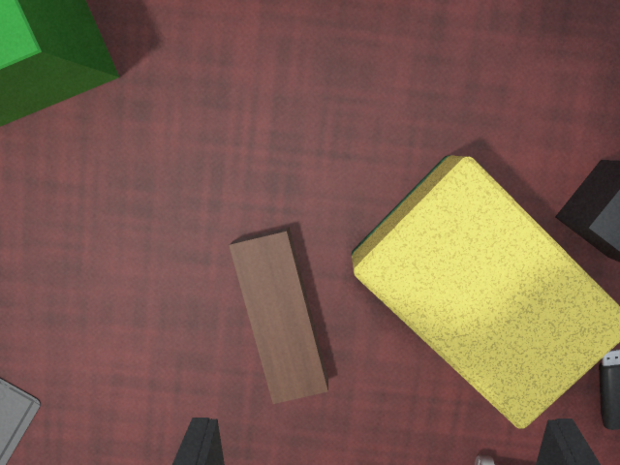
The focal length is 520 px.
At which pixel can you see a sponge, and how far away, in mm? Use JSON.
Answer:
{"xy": [489, 290], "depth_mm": 194}

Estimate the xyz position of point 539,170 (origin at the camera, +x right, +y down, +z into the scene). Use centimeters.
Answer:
(10.0, -2.7, 22.1)

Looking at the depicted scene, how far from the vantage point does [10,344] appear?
24.5 centimetres

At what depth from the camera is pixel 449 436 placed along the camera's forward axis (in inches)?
9.56

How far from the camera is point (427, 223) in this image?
0.626ft

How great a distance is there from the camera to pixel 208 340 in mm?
241

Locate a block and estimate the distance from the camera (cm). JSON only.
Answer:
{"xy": [280, 315], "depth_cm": 22.4}

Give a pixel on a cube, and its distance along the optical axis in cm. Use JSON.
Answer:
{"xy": [9, 59], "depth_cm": 16.5}

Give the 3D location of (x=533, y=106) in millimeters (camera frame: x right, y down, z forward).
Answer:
(95, -54, 217)

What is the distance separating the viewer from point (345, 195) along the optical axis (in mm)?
227

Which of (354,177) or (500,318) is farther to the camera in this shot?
(354,177)

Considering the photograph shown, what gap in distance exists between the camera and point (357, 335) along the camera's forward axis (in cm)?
23.7

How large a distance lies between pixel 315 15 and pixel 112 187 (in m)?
0.114

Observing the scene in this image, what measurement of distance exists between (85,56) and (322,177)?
0.102 metres

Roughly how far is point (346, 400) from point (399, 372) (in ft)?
0.093

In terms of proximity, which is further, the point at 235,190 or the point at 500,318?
the point at 235,190

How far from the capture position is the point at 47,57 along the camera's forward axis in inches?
6.74

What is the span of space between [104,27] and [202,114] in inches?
2.09

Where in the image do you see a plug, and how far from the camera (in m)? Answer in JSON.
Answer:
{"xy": [612, 390], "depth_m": 0.227}

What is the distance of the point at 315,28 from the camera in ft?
0.709
